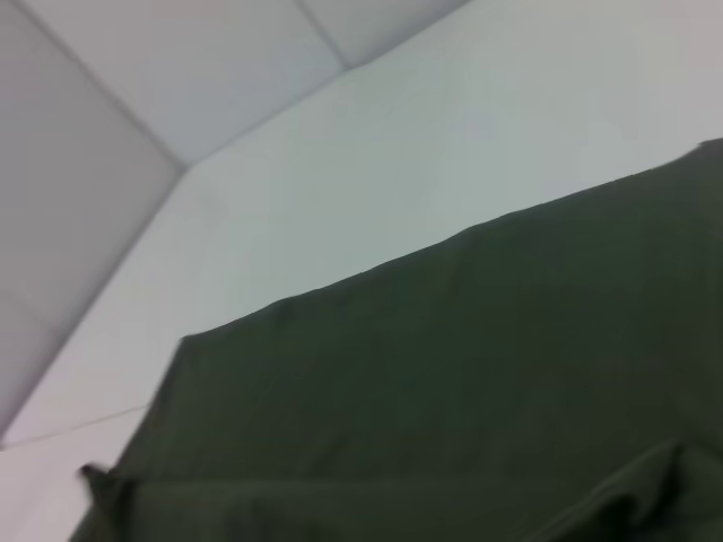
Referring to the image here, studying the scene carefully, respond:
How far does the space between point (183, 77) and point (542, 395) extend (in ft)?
3.028

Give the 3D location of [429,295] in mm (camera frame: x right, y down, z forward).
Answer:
(43, 16, 481)

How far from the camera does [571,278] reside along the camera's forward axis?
399mm

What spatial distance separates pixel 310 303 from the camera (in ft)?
1.944

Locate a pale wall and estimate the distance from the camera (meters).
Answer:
(79,136), 1.101 meters

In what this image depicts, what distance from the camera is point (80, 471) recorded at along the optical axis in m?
0.643

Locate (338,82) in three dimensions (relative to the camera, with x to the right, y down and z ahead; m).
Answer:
(-0.045, -0.284, 1.028)

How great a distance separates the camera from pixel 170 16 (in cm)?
101.8

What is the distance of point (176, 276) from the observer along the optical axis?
881 millimetres

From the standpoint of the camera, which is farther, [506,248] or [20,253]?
[20,253]

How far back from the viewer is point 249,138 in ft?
3.739

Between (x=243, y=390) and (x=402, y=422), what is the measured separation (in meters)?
0.196

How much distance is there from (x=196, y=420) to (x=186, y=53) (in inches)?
27.01

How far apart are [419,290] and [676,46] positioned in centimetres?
26.3

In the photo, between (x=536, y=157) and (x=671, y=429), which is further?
(x=536, y=157)

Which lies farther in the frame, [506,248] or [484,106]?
[484,106]

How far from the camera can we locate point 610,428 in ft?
1.015

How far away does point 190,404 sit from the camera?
0.599m
